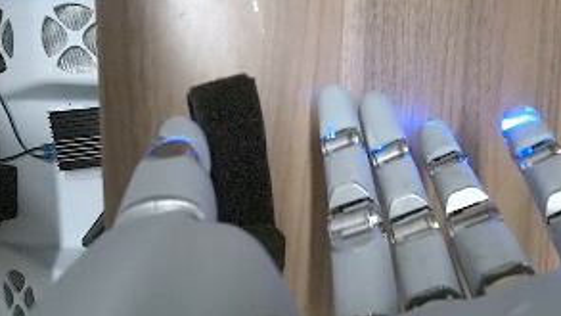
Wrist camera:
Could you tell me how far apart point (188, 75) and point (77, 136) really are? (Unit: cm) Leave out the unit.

60.7

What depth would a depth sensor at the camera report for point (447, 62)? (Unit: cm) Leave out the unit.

21.2

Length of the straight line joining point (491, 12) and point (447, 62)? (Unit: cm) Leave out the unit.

3.3

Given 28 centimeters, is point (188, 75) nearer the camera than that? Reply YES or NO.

YES

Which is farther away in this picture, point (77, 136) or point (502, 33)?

point (77, 136)

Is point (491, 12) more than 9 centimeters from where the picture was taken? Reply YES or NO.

YES

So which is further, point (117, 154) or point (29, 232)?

point (29, 232)

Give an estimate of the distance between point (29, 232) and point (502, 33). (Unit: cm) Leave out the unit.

80.1

